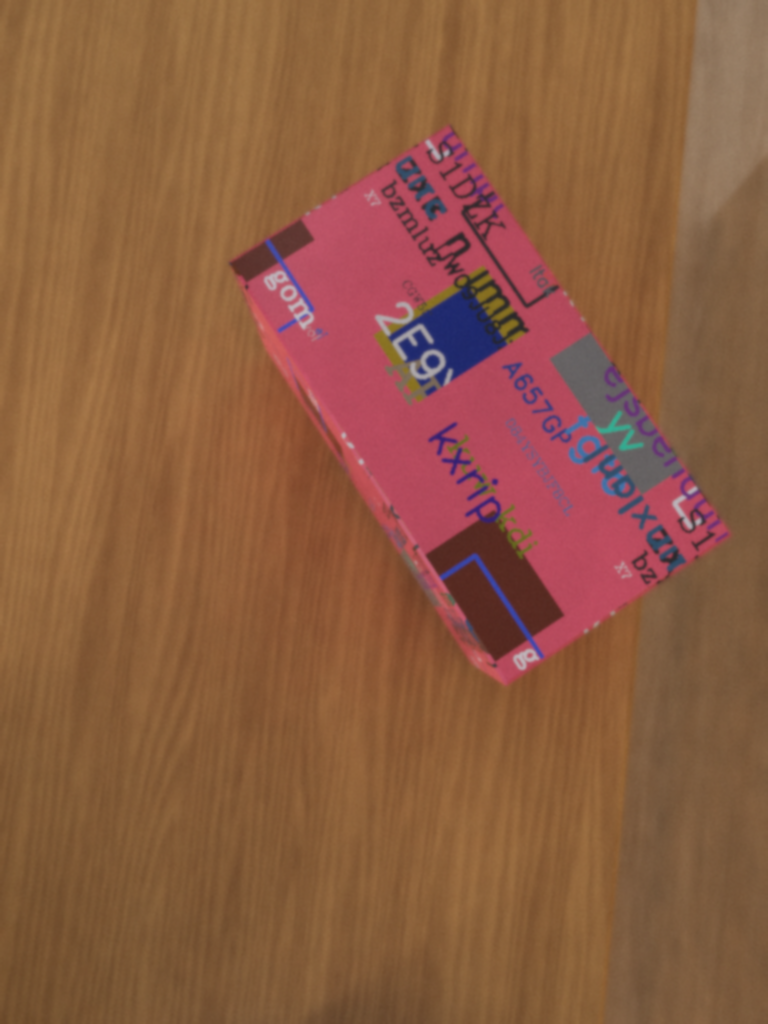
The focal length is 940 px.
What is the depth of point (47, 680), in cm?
28.5
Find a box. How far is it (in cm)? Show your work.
Location: (474, 407)
Endpoints: (333, 196), (611, 614)
Size in pixels = sqrt((611 - 333)^2 + (614 - 196)^2) = 502 px
Actual size ≈ 11.5 cm
Distance from the camera = focal length * actual size / size in pixels = 940 * 11.5 / 502 = 21.5 cm
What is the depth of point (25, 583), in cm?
28.8
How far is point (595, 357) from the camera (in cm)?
21.6
